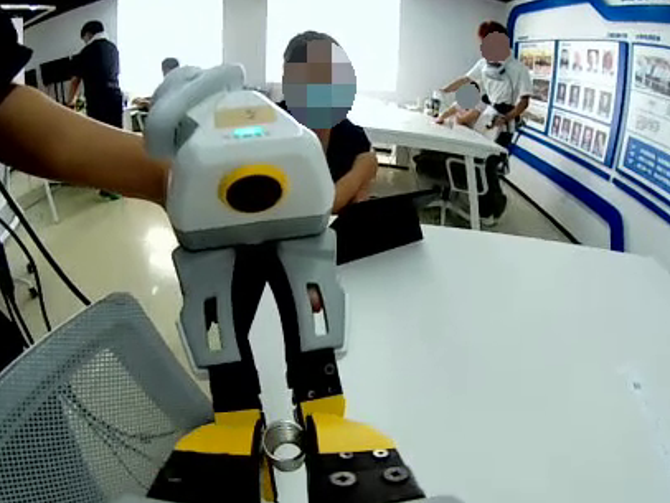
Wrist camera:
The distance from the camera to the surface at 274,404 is 0.33m.
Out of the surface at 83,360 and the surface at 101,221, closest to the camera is the surface at 83,360.
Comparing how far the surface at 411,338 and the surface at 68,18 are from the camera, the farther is the surface at 68,18.
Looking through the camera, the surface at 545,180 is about 3.12m away.
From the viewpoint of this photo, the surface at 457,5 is 3.52m away.
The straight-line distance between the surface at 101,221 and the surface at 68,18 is 4.41m.
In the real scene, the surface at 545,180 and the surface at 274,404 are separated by 3.71m, point to point.
